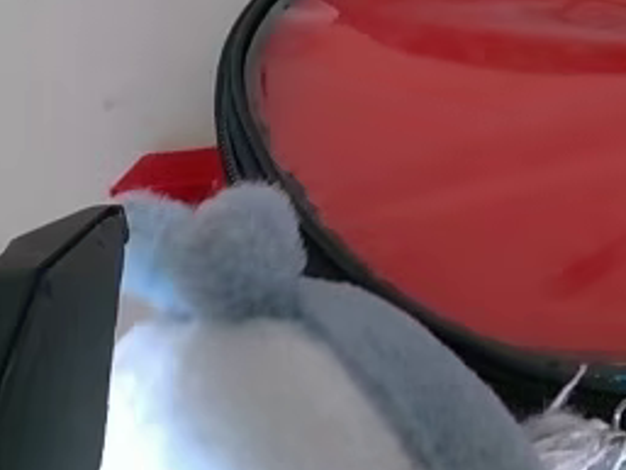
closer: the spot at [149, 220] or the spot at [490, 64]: the spot at [149, 220]
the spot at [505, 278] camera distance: 245 mm
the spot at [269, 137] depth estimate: 271 mm
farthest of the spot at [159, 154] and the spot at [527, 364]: the spot at [159, 154]
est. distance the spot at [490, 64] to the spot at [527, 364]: 102 mm
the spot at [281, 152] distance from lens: 269 mm
